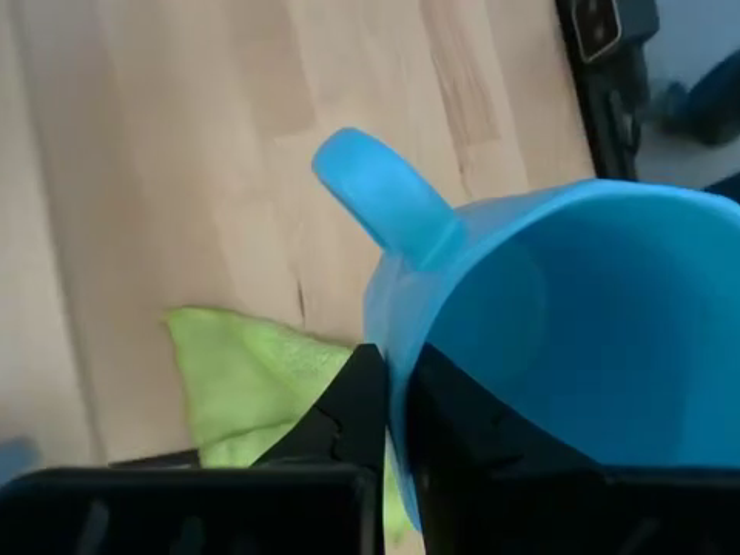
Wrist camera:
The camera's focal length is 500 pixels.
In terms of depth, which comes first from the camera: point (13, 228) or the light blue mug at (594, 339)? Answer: The light blue mug at (594, 339) is the nearer one.
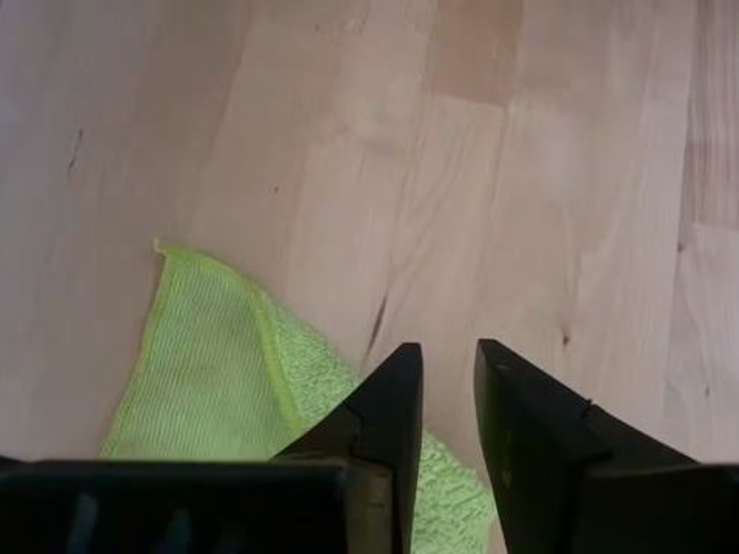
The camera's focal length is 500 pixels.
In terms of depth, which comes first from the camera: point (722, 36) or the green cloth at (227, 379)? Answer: The green cloth at (227, 379) is the nearer one.
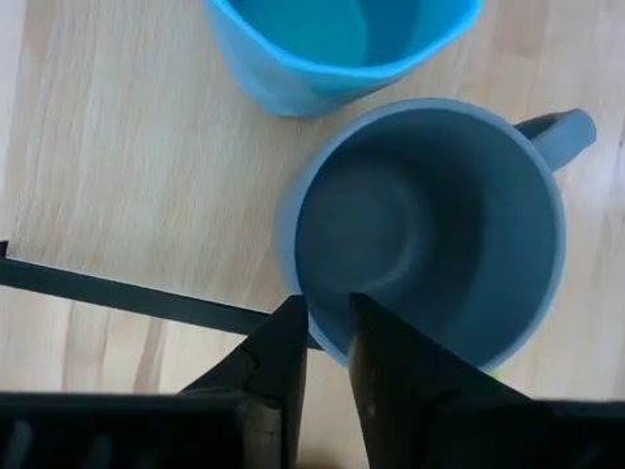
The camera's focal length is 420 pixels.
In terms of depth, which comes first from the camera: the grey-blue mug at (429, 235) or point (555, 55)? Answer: The grey-blue mug at (429, 235) is the nearer one.
